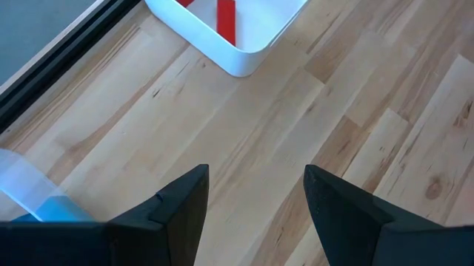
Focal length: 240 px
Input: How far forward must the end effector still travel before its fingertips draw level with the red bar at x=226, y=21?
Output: 0.253 metres
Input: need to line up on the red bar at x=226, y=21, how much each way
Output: 0.028 metres left; 0.090 metres up
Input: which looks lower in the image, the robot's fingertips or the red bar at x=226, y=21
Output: the robot's fingertips
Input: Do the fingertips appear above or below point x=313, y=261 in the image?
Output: above
